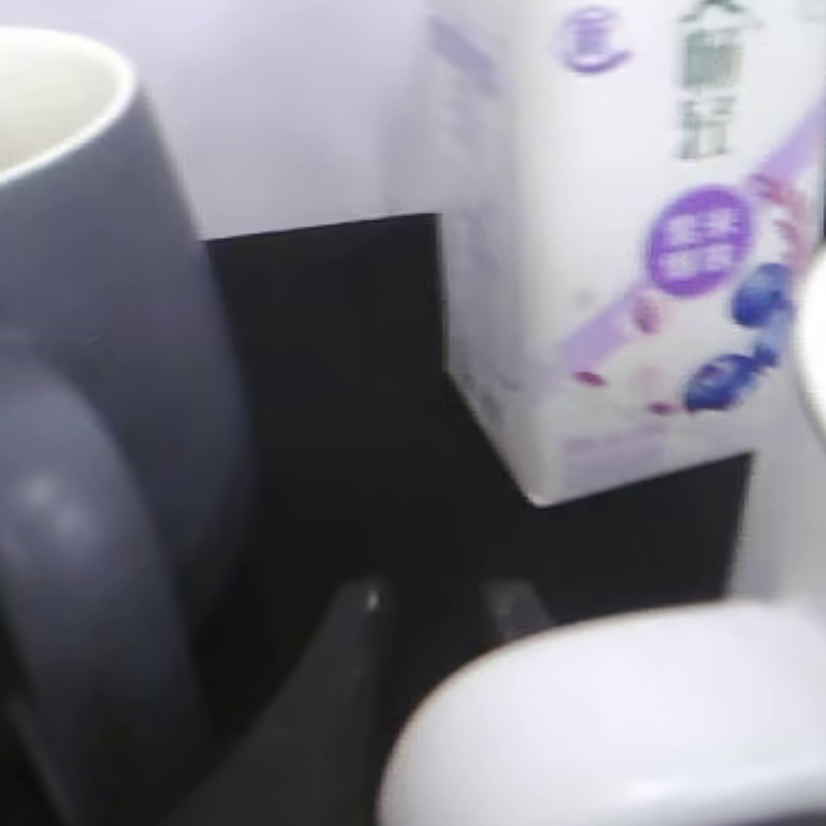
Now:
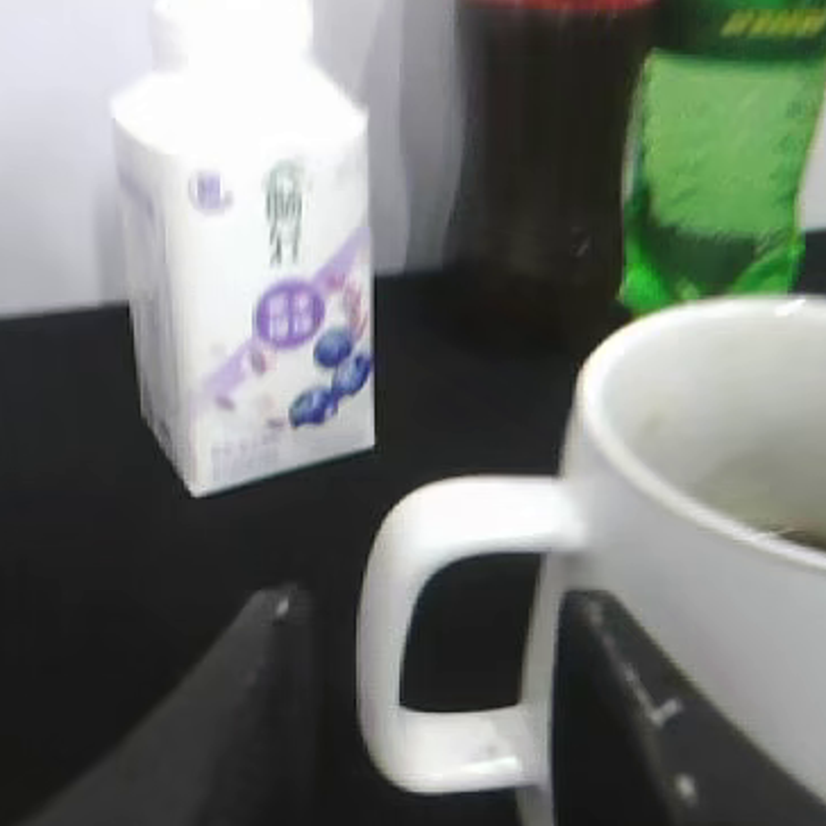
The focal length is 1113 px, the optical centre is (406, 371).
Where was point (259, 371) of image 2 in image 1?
[646, 331]
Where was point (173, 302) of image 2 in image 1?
[520, 224]
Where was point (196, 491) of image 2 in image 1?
[538, 499]
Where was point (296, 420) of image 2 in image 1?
[694, 403]
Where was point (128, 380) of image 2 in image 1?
[429, 321]
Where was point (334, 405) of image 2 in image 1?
[753, 380]
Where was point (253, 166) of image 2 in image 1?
out of view
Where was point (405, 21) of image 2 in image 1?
out of view
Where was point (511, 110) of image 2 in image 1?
out of view
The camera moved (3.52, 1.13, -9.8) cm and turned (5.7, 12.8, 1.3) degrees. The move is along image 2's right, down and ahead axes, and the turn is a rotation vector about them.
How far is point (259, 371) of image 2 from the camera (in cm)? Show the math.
Same point in image 1: (646, 331)
Lens distortion: small
Corrected for the turn = (646, 331) rotated by (-5.7, -12.8, -1.3) degrees = (394, 439)
Disparity in x = 394 - 259 = 135 px
Pixels from centre = 394 - 406 = -12 px
Depth = (focal length × move right - pixels from centre × move ahead) / disparity = (1113 × 3.52 - (-12) × (-9.8)) / 135 = (3917.76 - 117.6) / 135 = 3800.16 / 135 = 28.1 cm
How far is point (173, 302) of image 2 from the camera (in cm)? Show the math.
Same point in image 1: (520, 224)
Lens distortion: small
Corrected for the turn = (520, 224) rotated by (-5.7, -12.8, -1.3) degrees = (268, 336)
Disparity in x = 268 - 173 = 95 px
Pixels from centre = 268 - 406 = -138 px
Depth = (focal length × move right - pixels from centre × move ahead) / disparity = (1113 × 3.52 - (-138) × (-9.8)) / 95 = (3917.76 - 1352.4) / 95 = 2565.36 / 95 = 27.0 cm
